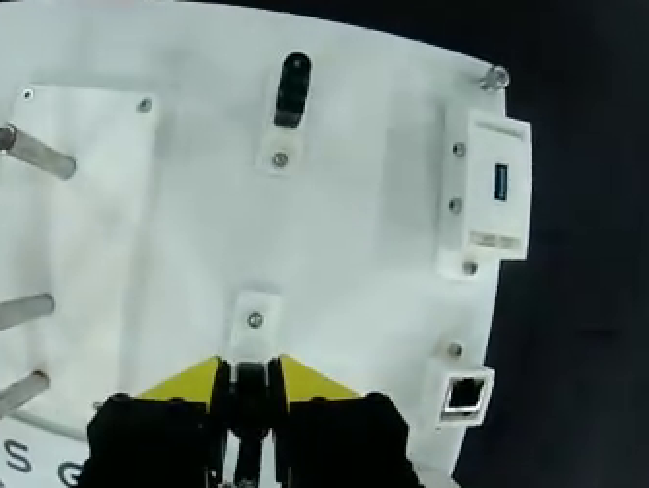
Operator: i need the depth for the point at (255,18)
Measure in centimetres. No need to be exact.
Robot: 14 centimeters
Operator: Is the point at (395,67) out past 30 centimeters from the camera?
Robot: no
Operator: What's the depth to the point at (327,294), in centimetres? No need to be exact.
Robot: 14 centimeters
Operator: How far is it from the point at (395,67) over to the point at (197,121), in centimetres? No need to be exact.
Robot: 8 centimeters
